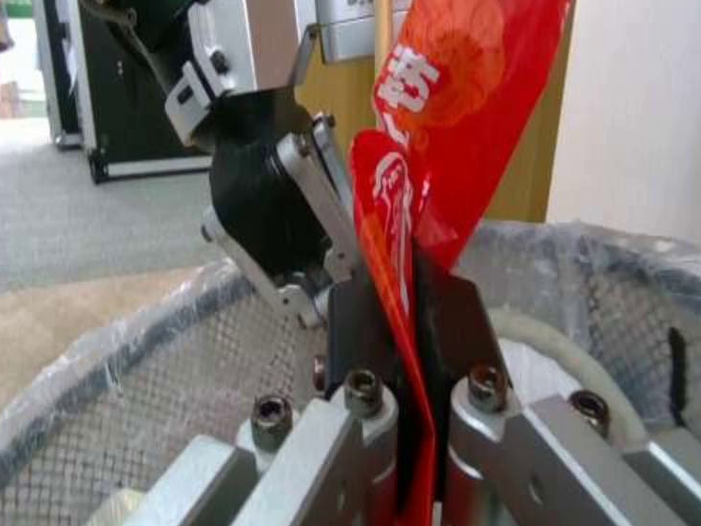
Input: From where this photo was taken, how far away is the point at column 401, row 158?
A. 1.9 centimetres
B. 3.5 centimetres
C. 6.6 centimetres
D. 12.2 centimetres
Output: D
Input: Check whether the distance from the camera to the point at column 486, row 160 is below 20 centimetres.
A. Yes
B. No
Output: A
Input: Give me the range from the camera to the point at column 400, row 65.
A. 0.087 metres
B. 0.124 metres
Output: B
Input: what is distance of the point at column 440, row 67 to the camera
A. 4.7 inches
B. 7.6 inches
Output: A
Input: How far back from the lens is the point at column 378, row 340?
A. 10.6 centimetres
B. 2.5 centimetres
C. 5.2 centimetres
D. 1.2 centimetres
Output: A
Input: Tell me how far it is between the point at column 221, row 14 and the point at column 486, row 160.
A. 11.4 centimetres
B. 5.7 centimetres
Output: A
